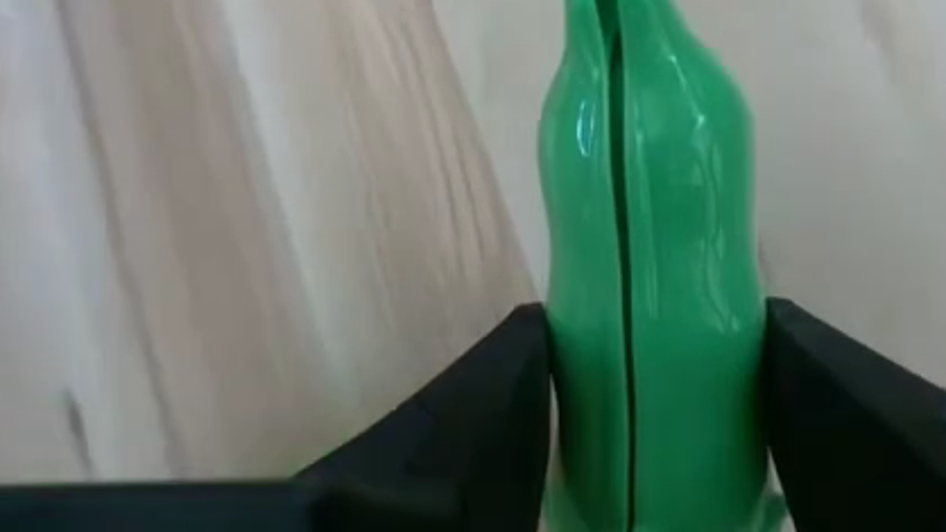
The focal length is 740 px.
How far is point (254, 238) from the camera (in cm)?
15.1
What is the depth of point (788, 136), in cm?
15.5
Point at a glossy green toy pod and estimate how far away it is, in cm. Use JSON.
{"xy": [664, 508], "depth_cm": 9.1}
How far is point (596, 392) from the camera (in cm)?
9.2
